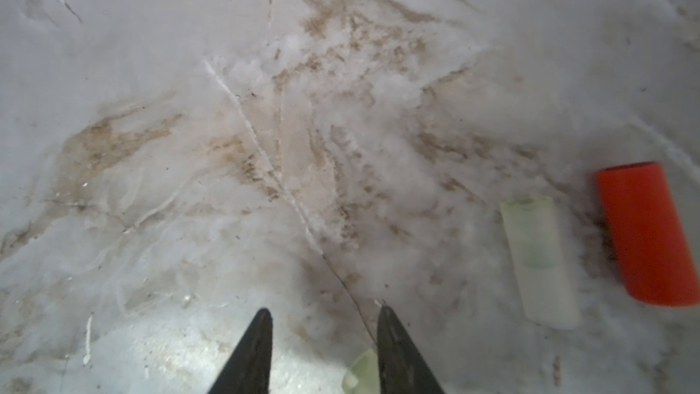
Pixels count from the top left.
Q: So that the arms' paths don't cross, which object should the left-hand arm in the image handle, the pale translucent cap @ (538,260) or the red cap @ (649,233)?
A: The pale translucent cap
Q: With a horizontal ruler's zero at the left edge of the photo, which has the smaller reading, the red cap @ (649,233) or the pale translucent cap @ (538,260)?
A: The pale translucent cap
